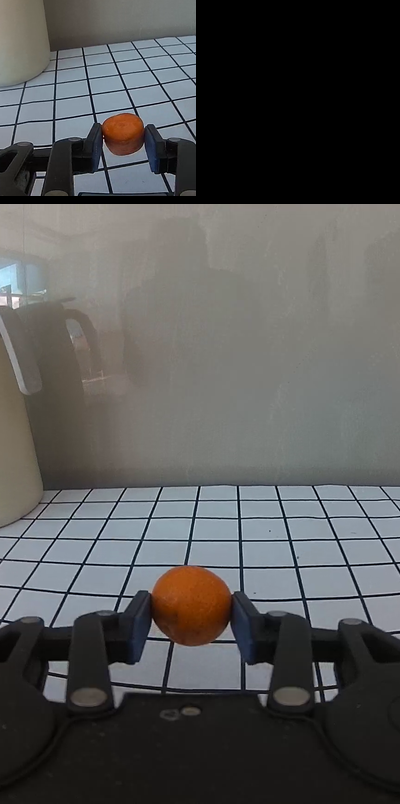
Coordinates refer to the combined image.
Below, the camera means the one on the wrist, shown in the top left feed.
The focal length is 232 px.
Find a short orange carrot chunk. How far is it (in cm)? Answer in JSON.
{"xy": [122, 133], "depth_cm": 13.1}
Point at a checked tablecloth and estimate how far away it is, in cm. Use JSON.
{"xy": [186, 83], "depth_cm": 31.2}
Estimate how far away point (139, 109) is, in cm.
26.6
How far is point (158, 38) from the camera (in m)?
0.483
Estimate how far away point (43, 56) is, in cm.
33.9
